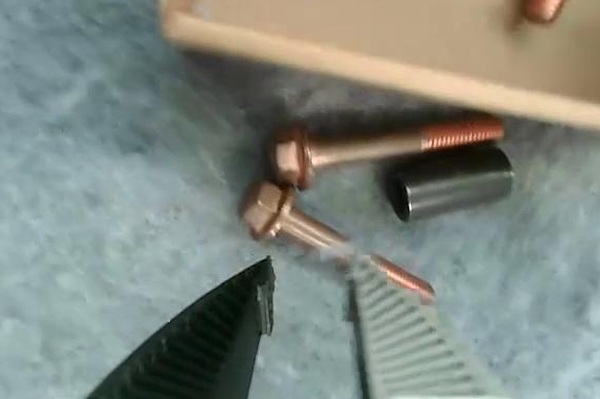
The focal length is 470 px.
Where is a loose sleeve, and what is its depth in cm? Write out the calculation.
Pixel: (451, 181)
Edges: (386, 194), (512, 165)
Span in the image = √((512 − 386)² + (194 − 165)²) = 129 px
Real span ≈ 4.1 cm
Depth = focal length × real span / span in the image = 470 × 4.1 / 129 = 14.9 cm
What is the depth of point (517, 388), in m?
0.189
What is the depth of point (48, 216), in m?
0.145
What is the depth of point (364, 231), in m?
0.163
